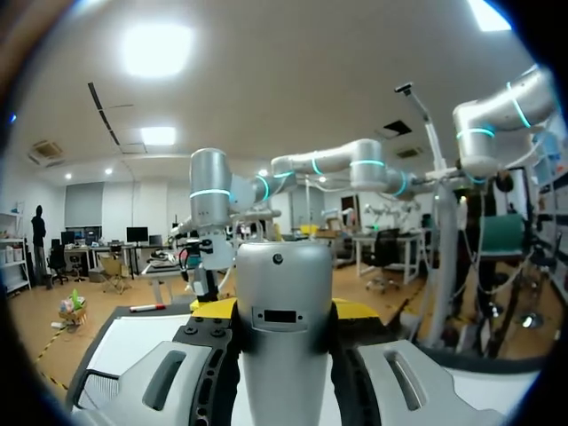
Figure out whether the point at (406, 247) or the point at (406, 82) is nearer the camera.
=> The point at (406, 82).
Is the point at (373, 234) at a shallower depth than the point at (287, 103)?
=> No.
Who is nearer to the camera, the point at (388, 88) or the point at (389, 288)?
=> The point at (388, 88).
How far into the scene is the point at (143, 119), counting from the camera in cm? Roughly is fine. Don't use digits.
=> One hundred eighty-two centimetres.
How far is the point at (406, 82) to the point at (373, 234) in cm? Roughly is fine. Don't use digits.
=> Two hundred fifty-six centimetres.
